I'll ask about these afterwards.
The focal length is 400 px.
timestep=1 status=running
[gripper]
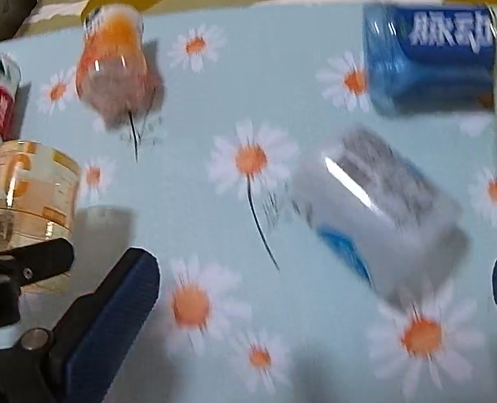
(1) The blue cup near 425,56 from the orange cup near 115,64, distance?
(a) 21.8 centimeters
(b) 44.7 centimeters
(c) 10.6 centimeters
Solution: a
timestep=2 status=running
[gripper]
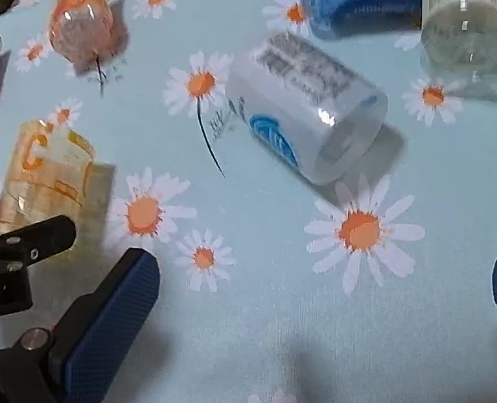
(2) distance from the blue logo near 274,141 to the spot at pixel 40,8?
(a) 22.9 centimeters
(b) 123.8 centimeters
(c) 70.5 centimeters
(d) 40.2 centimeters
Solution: d
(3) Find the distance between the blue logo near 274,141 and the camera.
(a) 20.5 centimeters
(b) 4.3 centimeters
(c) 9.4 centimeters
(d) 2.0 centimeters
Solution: a
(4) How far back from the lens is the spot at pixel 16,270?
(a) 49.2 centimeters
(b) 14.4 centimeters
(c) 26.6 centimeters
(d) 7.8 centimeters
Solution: b
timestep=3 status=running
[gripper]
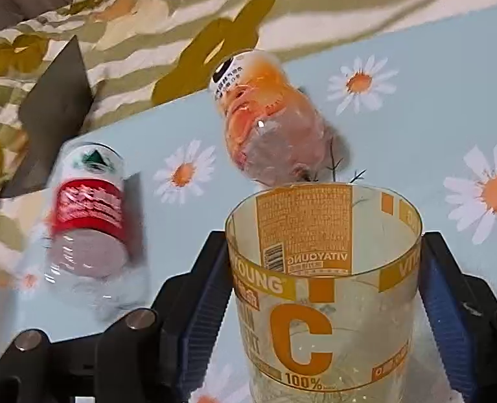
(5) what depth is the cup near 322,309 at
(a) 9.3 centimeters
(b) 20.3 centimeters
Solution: a
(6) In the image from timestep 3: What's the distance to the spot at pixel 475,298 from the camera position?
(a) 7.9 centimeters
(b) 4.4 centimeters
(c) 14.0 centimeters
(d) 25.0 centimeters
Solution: a
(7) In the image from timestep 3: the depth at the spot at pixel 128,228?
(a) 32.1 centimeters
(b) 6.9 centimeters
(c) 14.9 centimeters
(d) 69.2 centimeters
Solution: a
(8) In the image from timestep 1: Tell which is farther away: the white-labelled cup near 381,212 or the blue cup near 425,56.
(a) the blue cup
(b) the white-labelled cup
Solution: a
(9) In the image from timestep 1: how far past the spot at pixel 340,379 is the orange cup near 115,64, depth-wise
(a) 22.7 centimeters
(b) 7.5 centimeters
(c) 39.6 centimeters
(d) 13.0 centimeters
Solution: b
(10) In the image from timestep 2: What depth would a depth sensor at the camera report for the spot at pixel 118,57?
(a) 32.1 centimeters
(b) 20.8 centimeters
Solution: a
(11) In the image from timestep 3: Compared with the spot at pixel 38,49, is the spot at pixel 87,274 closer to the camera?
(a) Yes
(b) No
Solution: a
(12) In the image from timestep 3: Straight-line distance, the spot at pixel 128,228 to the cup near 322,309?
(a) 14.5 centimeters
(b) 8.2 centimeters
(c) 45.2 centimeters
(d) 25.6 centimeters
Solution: d
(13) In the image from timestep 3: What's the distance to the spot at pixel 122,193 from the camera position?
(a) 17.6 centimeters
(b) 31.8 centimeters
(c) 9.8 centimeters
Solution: b
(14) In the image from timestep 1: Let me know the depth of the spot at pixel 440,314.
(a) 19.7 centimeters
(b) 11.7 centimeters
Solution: a
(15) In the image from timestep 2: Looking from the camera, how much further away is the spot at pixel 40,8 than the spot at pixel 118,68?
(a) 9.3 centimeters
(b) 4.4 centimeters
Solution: a
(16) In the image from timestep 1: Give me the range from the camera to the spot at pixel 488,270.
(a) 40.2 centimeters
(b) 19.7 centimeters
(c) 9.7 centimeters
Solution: b
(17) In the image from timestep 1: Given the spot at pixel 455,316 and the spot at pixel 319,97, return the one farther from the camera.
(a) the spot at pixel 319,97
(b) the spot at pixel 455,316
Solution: a
